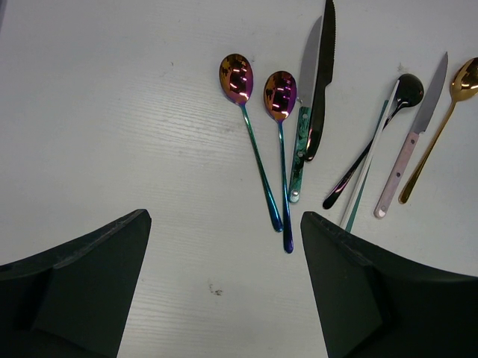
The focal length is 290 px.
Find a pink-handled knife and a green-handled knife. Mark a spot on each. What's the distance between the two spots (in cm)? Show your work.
Pink-handled knife: pixel (432, 96), depth ≈ 36.6 cm
Green-handled knife: pixel (311, 52), depth ≈ 35.2 cm
Difference across the image ≈ 16.5 cm
Depth difference = 36.6 − 35.2 = 1.4 cm
Straight-line distance = √(difference across the image² + depth difference²) = √(16.5² + 1.4²) = 16.6 cm
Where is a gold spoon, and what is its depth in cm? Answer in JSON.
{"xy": [464, 87], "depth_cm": 35.9}
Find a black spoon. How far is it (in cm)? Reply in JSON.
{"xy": [408, 96], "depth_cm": 35.3}
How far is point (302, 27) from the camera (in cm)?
35.5
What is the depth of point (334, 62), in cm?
35.6
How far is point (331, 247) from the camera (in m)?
0.105
